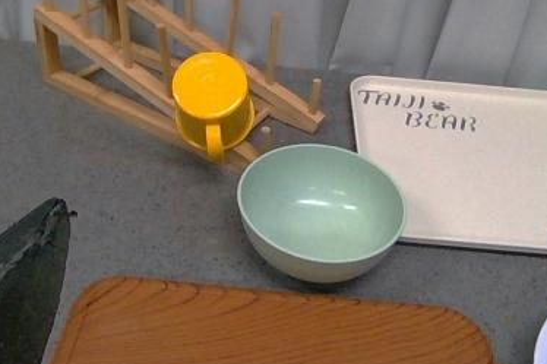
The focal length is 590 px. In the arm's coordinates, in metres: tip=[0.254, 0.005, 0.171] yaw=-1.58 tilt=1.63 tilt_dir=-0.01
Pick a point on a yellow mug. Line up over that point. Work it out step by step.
Yellow mug: pixel (209, 82)
Where the gripper would land: below the picture
Gap right in the picture ≈ -0.044 m
Gap up in the picture ≈ 0.390 m
Picture right, in the arm's axes = (cos(yaw), sin(yaw)) = (cos(-1.58), sin(-1.58)) = (-0.009, -1.000)
Picture up, in the arm's axes = (-sin(yaw), cos(yaw)) = (1.000, -0.009)
Move = gap right * picture right + gap up * picture up = -0.044 * (-0.009, -1.000) + 0.390 * (1.000, -0.009) = (0.390, 0.040) m
Goal = tip + move = (0.254, 0.005) + (0.390, 0.040) = (0.644, 0.045) m
Distance to move = sqrt(0.390^2 + 0.040^2) = 0.392 m
Lined up before the move (within 0.02 m)? 0.392 >= 0.02, so no
